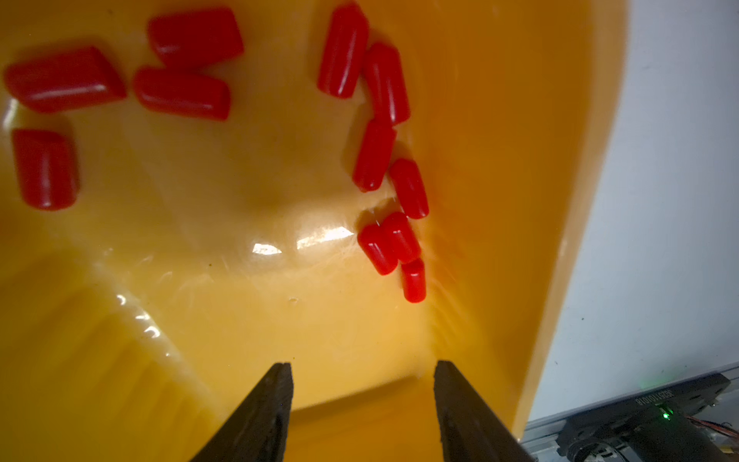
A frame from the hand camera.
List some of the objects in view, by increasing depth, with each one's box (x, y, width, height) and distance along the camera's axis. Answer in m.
- red plastic cylinder: [147, 7, 97, 63], 0.075 m
- red plastic cylinder: [133, 68, 98, 53], 0.080 m
- red plastic cylinder: [318, 2, 51, 97], 0.081 m
- red plastic cylinder: [363, 43, 48, 83], 0.087 m
- red plastic cylinder: [352, 120, 45, 72], 0.101 m
- red plastic cylinder: [389, 159, 40, 60], 0.106 m
- red plastic cylinder: [358, 224, 40, 51], 0.117 m
- red plastic cylinder: [380, 212, 41, 52], 0.120 m
- red plastic cylinder: [401, 259, 25, 44], 0.131 m

